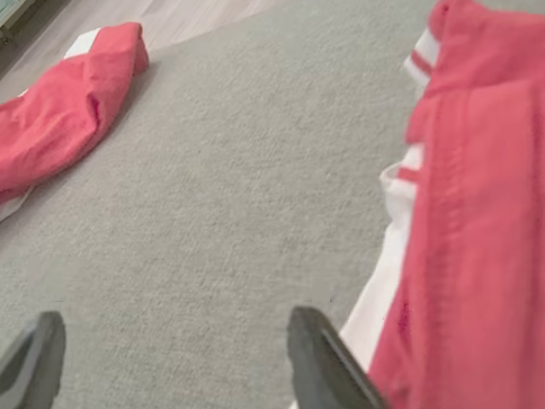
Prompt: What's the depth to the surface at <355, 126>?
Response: 9.1 inches

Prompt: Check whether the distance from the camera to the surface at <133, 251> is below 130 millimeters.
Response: no

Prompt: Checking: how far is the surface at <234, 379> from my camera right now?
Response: 6.6 inches

